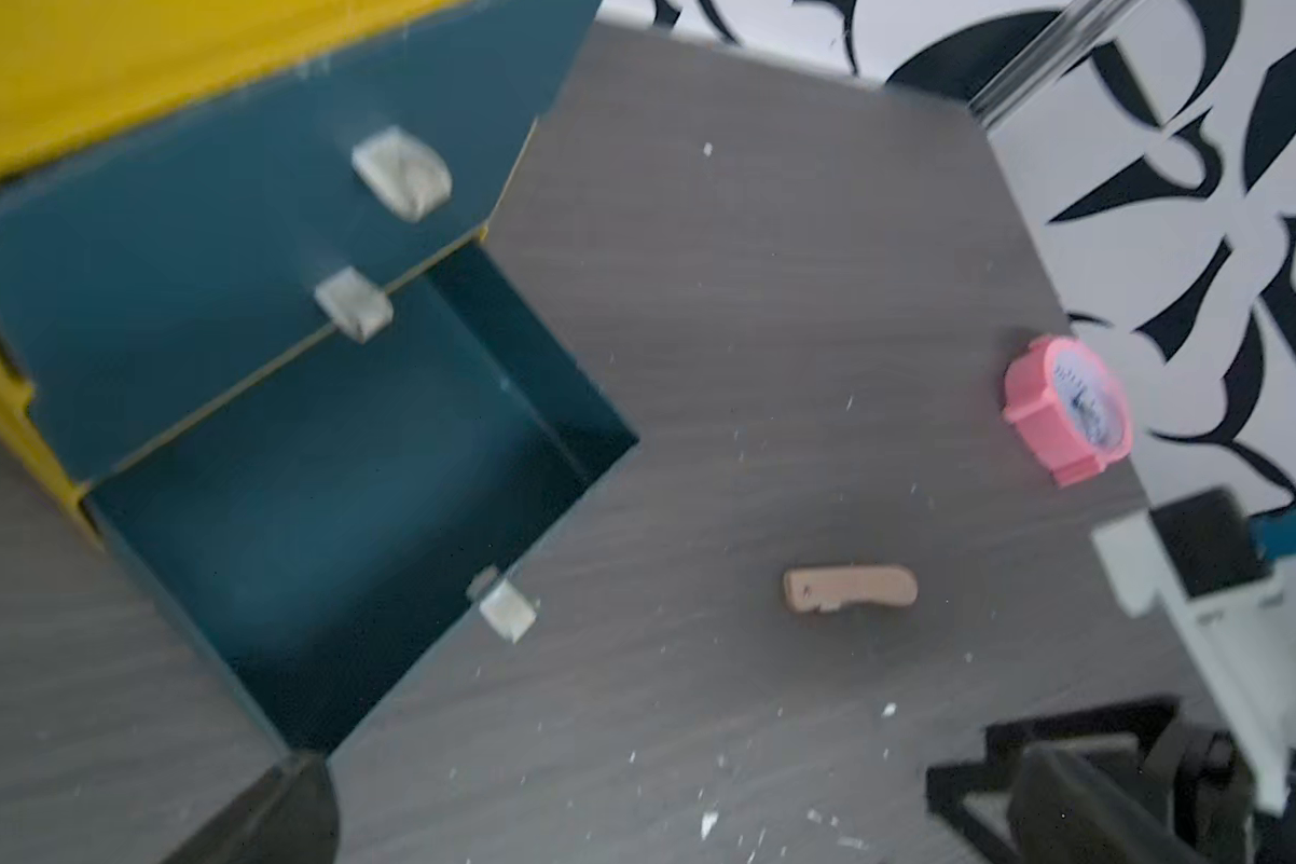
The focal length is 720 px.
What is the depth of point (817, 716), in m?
0.409
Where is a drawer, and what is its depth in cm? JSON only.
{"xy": [143, 261], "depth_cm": 16.3}
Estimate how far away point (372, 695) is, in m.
0.309
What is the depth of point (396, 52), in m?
0.176
